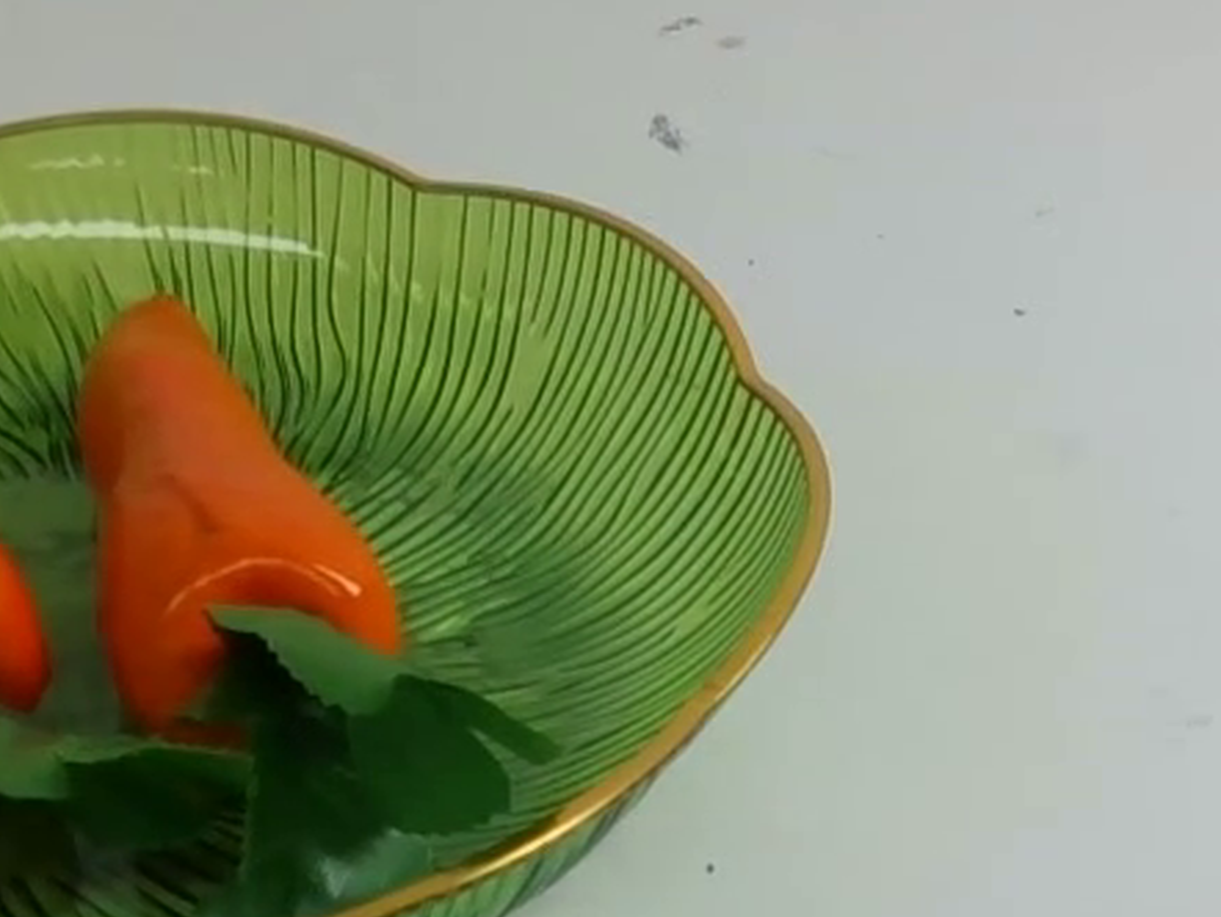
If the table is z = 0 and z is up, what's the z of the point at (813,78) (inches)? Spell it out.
zero inches
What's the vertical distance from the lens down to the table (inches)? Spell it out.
nine inches
